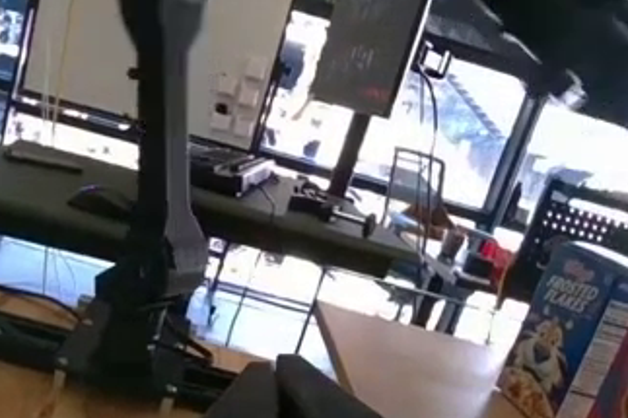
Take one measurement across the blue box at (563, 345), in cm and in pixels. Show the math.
True size ≈ 12.6 cm
Edges: (526, 415), (614, 253)
Apparent size = √((614 − 526)² + (415 − 253)²) = 184 px
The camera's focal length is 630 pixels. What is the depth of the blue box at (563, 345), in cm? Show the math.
Distance from the camera = focal length × true size ÷ apparent size = 630 × 12.6 ÷ 184 = 43.1 cm
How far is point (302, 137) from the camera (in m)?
3.34
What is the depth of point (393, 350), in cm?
51.5
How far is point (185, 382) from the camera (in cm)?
65.0
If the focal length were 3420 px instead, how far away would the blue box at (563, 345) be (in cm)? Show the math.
Distance from the camera = focal length × true size ÷ apparent size = 3420 × 12.6 ÷ 184 = 234.2 cm
